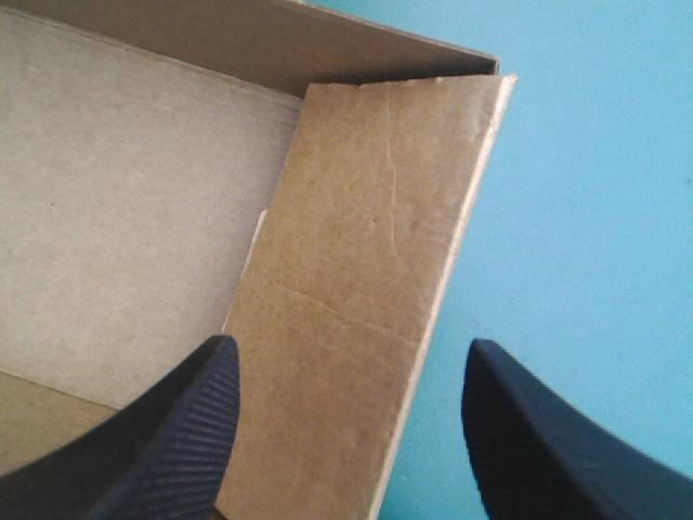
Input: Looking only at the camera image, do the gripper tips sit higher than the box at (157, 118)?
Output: No.
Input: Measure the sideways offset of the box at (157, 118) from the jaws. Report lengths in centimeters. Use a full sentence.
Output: The left/right displacement of the box at (157, 118) relative to the tool tip is 9.9 centimeters left.
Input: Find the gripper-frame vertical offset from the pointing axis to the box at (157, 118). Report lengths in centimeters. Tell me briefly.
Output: Go 3.1 centimeters up.
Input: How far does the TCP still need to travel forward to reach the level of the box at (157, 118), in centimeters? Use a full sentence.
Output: The gripper's remaining advance to be level with the box at (157, 118) is 17.9 centimeters.
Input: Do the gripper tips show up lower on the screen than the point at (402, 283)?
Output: Yes.
